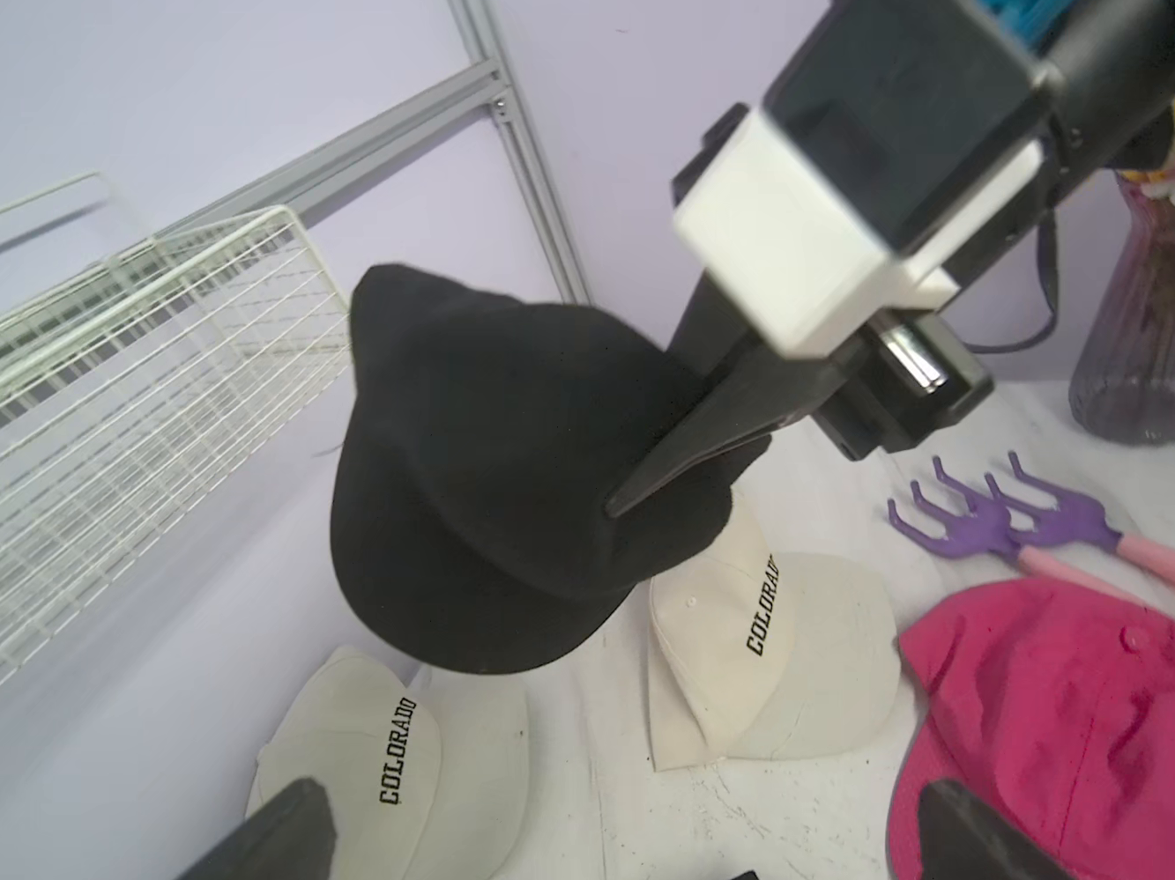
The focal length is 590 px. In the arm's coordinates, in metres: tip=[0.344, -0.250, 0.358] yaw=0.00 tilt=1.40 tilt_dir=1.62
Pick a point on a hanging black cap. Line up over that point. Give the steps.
Hanging black cap: pixel (496, 469)
Spot straight below the gripper: below the image
Gap right in the image ≈ -0.045 m
Gap up in the image ≈ 0.107 m
Image right, in the arm's axes = (cos(yaw), sin(yaw)) = (cos(0.00), sin(0.00)) = (1.000, 0.000)
Image up, in the arm's axes = (-sin(yaw), cos(yaw)) = (0.000, 1.000)
Move = gap right × image right + gap up × image up = -0.045 × (1.000, 0.000) + 0.107 × (0.000, 1.000) = (-0.045, 0.107) m
Target = tip + move = (0.344, -0.250) + (-0.045, 0.107) = (0.299, -0.143) m
Distance to move = √((-0.045)² + 0.107²) = 0.116 m
Already lined up (within 0.02 m)? 0.116 ≥ 0.02, so no
